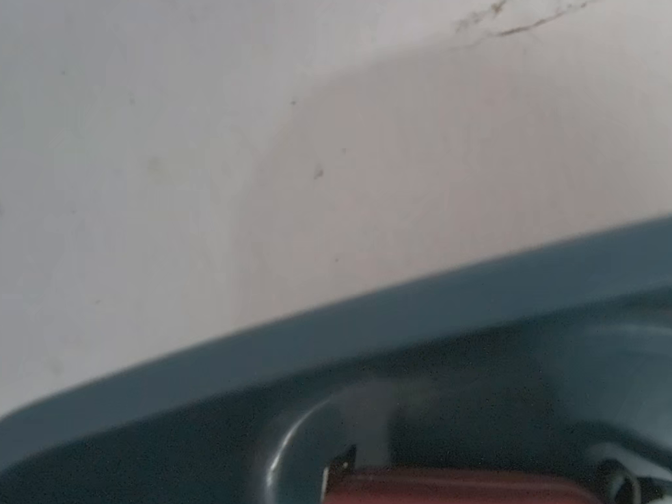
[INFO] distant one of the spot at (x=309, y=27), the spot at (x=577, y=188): The spot at (x=309, y=27).
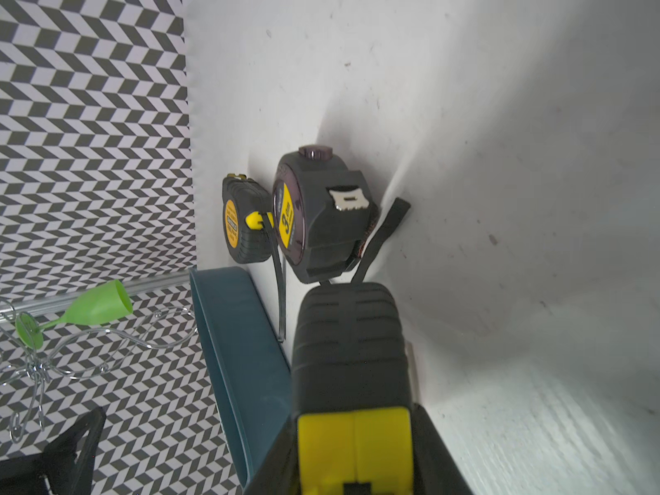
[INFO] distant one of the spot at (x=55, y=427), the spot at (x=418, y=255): The spot at (x=55, y=427).
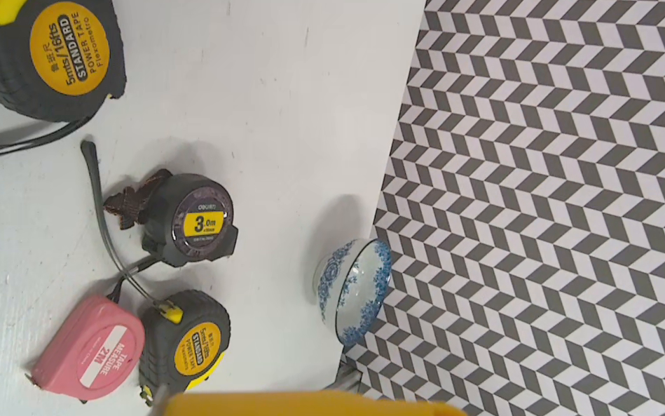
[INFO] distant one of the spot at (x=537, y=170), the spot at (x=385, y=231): The spot at (x=385, y=231).
